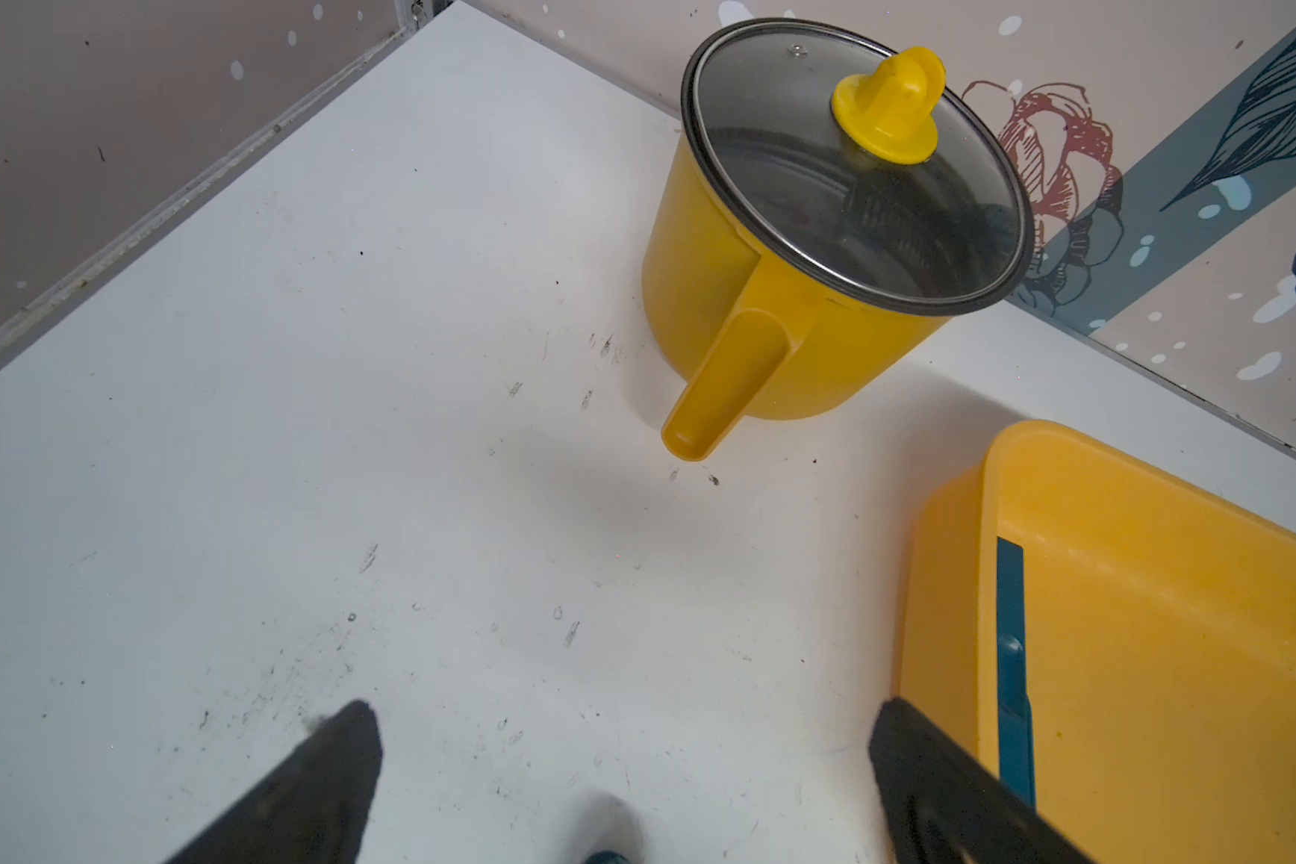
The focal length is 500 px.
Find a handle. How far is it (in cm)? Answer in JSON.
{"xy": [778, 306], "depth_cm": 18.7}
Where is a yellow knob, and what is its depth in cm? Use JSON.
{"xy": [882, 104], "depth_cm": 20.2}
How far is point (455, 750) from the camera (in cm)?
20.8
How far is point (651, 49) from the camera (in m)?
0.413
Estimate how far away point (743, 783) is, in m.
0.227
